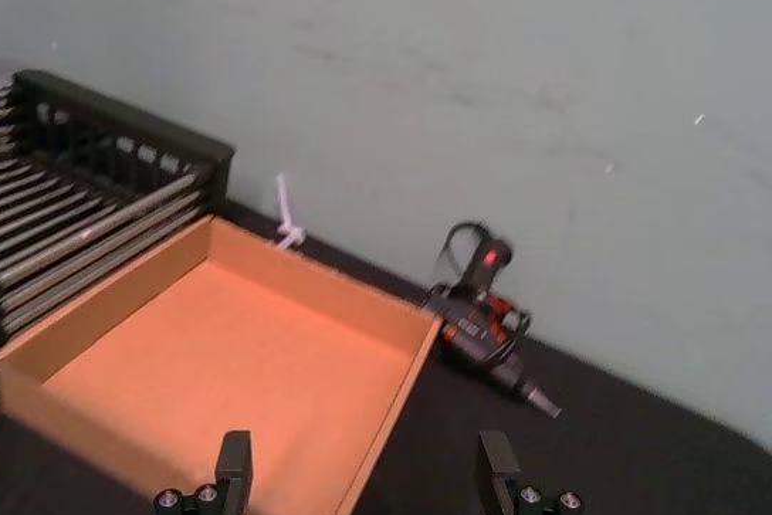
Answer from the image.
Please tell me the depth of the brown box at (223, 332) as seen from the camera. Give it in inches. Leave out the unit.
15.5
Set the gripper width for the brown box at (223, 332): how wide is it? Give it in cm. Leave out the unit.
20.0
